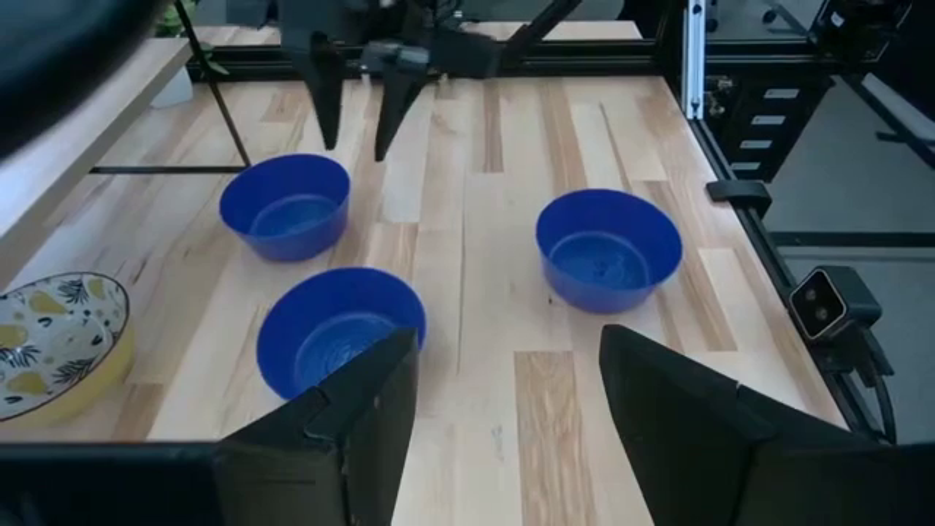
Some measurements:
**From the tips of the fingers, how far forward along the approach axis is the yellow patterned bowl at (x=66, y=335)? No need to be exact.**
9 inches

**From the tips of the fingers, how far forward along the approach axis is the mini bowl at (x=608, y=240)? No need to be exact.**
13 inches

**State whether the mini bowl at (x=608, y=240) appears left or right of the gripper.**
right

**Does the yellow patterned bowl at (x=66, y=335) lie left or right of the jaws?**
left

